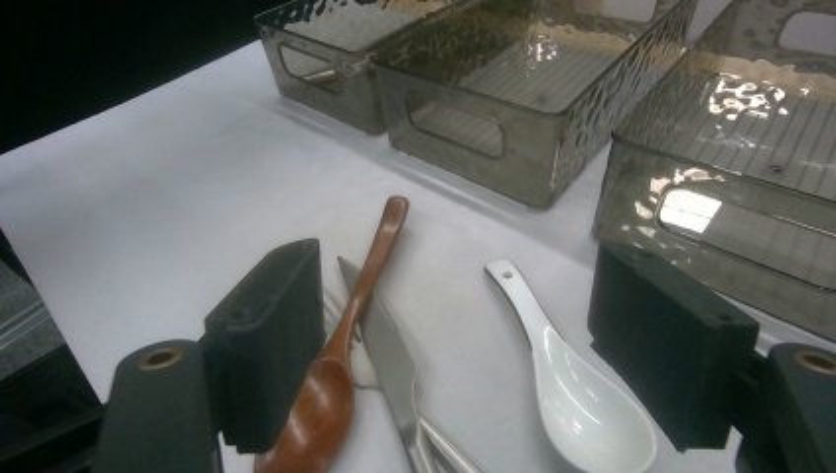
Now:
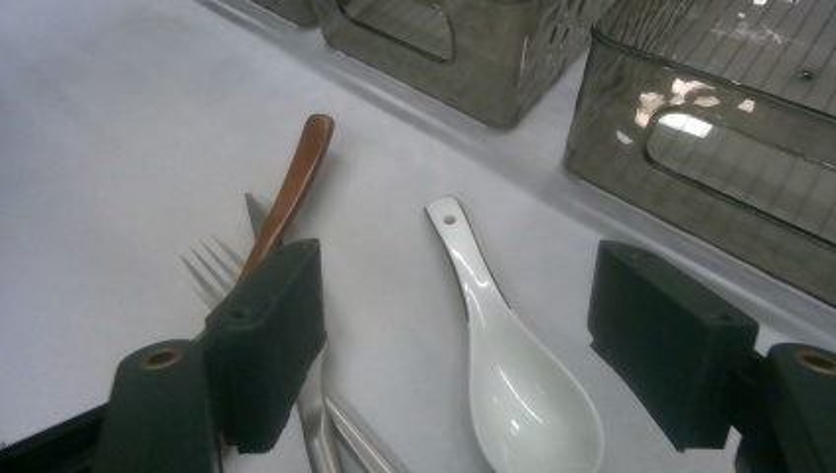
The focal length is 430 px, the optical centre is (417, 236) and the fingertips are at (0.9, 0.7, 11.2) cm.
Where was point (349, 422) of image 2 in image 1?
[440, 435]
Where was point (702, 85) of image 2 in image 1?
[698, 171]
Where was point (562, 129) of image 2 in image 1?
[588, 209]
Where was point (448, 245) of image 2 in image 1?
[508, 293]
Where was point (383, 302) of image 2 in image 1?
[457, 340]
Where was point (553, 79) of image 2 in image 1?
[577, 172]
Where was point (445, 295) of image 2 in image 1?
[508, 333]
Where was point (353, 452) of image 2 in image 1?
[445, 458]
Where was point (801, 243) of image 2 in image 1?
[794, 288]
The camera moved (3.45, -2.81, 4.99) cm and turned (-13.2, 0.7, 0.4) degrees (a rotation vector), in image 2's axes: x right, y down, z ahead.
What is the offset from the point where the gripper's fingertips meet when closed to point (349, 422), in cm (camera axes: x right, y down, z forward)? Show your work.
Same point in image 1: (440, 435)
Lens distortion: small
Without the rotation = (440, 435) rotated by (13.2, -0.7, -0.4) degrees = (434, 324)
Disparity in y = 324 - 422 = -98 px
Pixels from centre = 324 - 236 = 88 px
Depth = (focal length × move down - pixels from centre × move ahead) / disparity = (430 × (-2.81) - 88 × 4.99) / (-98) = (-1208.3 - 439.12) / (-98) = -1647.42 / (-98) = 16.8 cm
Right of the camera = (x - centre x) × depth / focal length = (349 - 417) × 16.8 / 430 = -2.7 cm
Down from the camera = (y - centre y) × depth / focal length = (422 - 236) × 16.8 / 430 = 7.3 cm
From the fingertips = (right, down, depth) - fingertips = (-2.7, 7.3, 16.8) - (0.9, 0.7, 11.2) = (-3.6, 6.6, 5.6) cm
Would the fingertips close on that exact spot? no
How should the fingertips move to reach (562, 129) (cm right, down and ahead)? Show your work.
Same point in image 1: (588, 209)
Lens distortion: small
Without the rotation = (588, 209) rotated by (13.2, -0.7, -0.4) degrees = (589, 105)
Disparity in x = 589 - 562 = 27 px
Pixels from centre = 589 - 417 = 172 px
Depth = (focal length × move right - pixels from centre × move ahead) / disparity = (430 × 3.45 - 172 × 4.99) / 27 = (1483.5 - 858.28) / 27 = 625.22 / 27 = 23.2 cm
Right of the camera = (x - centre x) × depth / focal length = (562 - 417) × 23.2 / 430 = 7.8 cm
Down from the camera = (y - centre y) × depth / focal length = (129 - 236) × 23.2 / 430 = -5.8 cm
From the fingertips = (right, down, depth) - fingertips = (7.8, -5.8, 23.2) - (0.9, 0.7, 11.2) = (6.9, -6.5, 12.0) cm
Would the fingertips close on that exact spot? no
